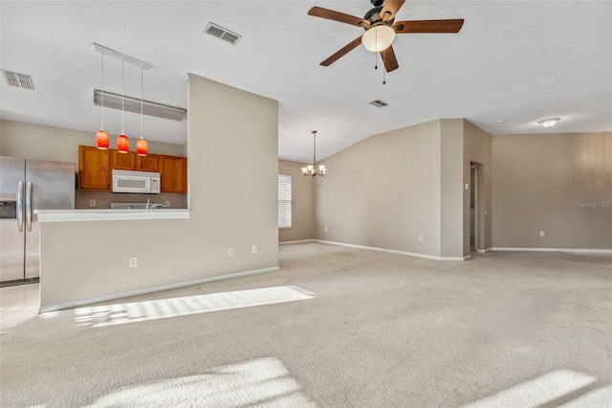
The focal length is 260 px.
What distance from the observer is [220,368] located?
1.82 m

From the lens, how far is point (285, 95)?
453cm

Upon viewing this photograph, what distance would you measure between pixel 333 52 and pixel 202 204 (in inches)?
109

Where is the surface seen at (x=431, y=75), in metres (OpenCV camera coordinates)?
(1.88, -1.92, 3.93)

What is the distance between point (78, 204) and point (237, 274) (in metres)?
3.43

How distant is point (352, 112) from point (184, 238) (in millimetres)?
3981

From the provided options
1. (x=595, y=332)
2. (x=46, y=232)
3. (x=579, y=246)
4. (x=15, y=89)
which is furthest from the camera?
(x=579, y=246)

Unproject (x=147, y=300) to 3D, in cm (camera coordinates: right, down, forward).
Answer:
(-189, 115, 315)

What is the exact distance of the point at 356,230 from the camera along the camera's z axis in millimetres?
7551

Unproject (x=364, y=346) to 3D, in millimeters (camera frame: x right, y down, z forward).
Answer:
(471, 1138, 2107)

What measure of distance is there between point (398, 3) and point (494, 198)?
674 centimetres

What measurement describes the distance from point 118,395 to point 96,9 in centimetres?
331

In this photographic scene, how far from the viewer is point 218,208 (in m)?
4.05

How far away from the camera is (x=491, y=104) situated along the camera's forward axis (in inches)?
194

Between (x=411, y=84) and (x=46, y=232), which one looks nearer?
(x=46, y=232)

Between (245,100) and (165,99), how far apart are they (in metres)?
1.36

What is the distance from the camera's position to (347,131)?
21.9 ft

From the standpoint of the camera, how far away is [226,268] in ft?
13.4

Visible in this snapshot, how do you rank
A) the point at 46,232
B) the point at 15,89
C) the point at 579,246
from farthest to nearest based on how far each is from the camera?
the point at 579,246
the point at 15,89
the point at 46,232

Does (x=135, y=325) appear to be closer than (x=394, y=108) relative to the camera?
Yes

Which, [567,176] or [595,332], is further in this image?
[567,176]

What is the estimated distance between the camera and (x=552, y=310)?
9.35 feet

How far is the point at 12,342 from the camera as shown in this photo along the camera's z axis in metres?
2.17
